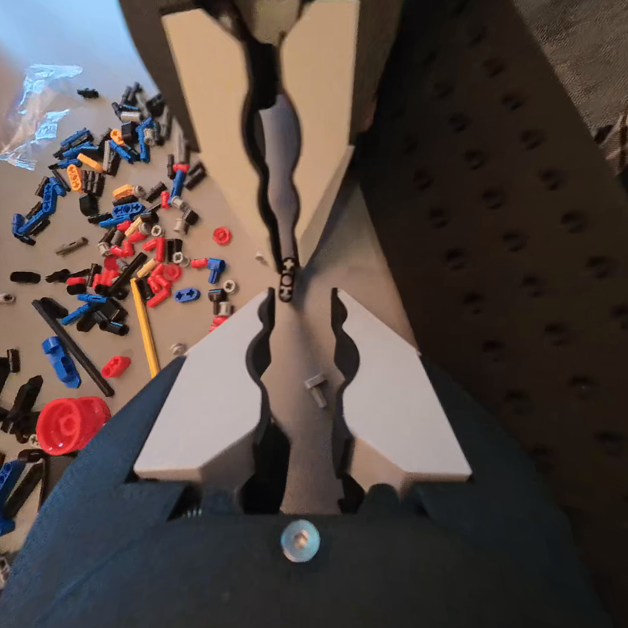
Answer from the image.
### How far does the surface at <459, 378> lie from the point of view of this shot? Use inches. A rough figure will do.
Its depth is about 5 inches.

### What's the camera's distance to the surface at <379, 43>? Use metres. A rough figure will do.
0.11 metres from the camera.

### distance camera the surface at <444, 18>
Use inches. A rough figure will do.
Close to 7 inches.

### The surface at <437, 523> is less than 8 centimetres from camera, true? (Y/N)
Y

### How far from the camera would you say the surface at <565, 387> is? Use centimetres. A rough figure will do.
The camera is 12 centimetres from the surface at <565, 387>.

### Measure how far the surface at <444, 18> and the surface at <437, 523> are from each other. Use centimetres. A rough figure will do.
My estimate is 23 centimetres.

